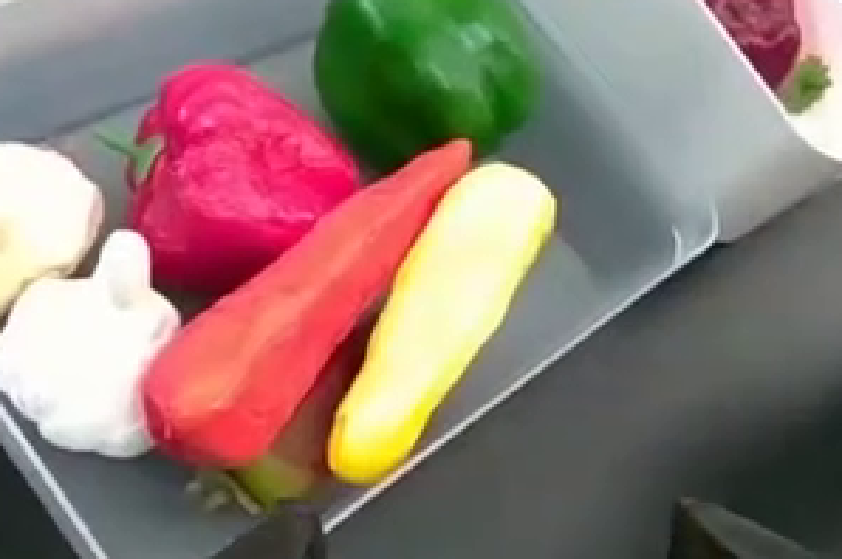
Input: If image x increased to the left instead, would the x of the red pepper at pixel column 230, row 167 minus the x of the yellow squash be positive or negative? Answer in JSON.
Output: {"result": "positive"}
Input: If the image were mirrored left-to-right, which side would the red pepper at pixel column 230, row 167 be on relative to the yellow squash, left or right? Answer in JSON.
Output: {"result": "right"}
Input: Scanning the photo from top to bottom, do you reach the green pepper at pixel column 419, row 46 before the red pepper at pixel column 230, row 167? Answer in JSON.
Output: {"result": "yes"}
